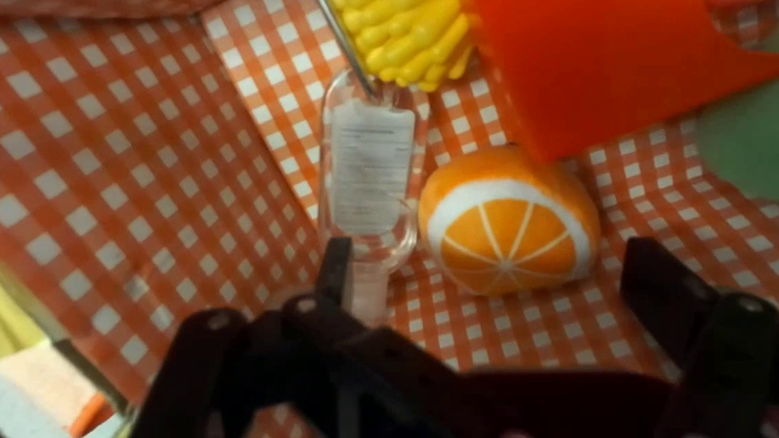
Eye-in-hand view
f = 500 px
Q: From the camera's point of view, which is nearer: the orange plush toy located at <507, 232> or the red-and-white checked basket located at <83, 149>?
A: the red-and-white checked basket
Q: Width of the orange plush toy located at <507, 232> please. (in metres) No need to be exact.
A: 0.06m
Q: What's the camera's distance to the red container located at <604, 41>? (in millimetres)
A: 128mm
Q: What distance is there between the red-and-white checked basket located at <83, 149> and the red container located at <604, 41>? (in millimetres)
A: 135mm
